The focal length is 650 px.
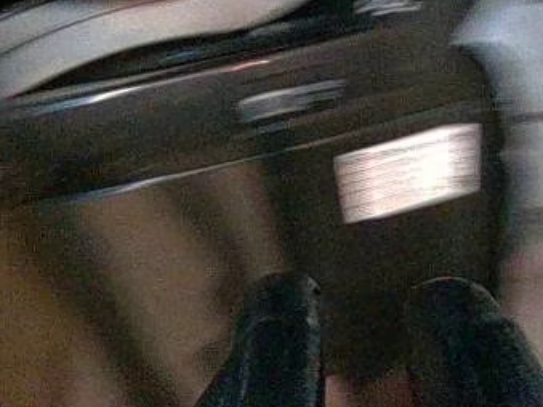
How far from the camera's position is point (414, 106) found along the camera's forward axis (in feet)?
1.04

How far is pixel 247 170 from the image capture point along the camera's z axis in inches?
13.05

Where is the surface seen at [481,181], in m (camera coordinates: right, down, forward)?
(0.114, -0.012, 0.346)

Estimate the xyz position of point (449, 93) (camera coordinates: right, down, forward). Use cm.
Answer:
(8.7, -5.3, 31.5)

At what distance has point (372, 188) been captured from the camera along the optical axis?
0.34 meters

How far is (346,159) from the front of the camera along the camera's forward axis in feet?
1.08

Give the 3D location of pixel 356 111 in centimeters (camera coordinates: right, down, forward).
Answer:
(4.2, -4.4, 31.6)

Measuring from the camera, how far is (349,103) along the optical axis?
12.37 inches

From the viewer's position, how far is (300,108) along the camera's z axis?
0.32 m

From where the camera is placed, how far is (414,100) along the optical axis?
316mm

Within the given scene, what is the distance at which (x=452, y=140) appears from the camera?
32.9 centimetres

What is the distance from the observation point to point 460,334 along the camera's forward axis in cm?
7.5
